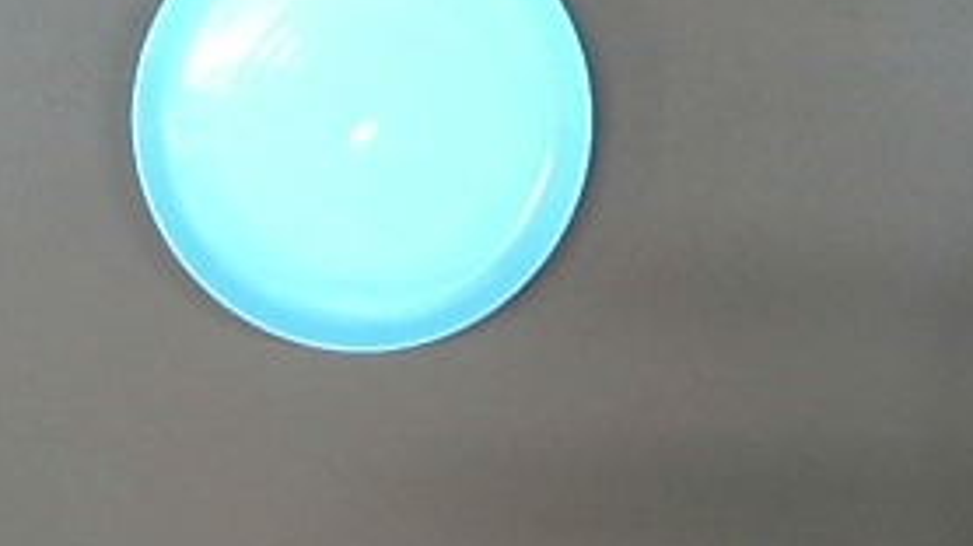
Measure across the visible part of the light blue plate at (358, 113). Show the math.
True size: about 18.4 cm
Opposite edges: (134, 120), (589, 120)
Apparent size = 589 - 134 = 455 px
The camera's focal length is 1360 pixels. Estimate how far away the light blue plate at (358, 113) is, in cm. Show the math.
Distance = focal length * true size / apparent size = 1360 * 18.4 / 455 = 55.0 cm
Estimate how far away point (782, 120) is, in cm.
56.2
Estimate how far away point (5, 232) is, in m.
0.572
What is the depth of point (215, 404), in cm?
58.1
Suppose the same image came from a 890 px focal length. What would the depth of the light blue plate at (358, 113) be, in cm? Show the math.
Distance = focal length * true size / apparent size = 890 * 18.4 / 455 = 36.0 cm
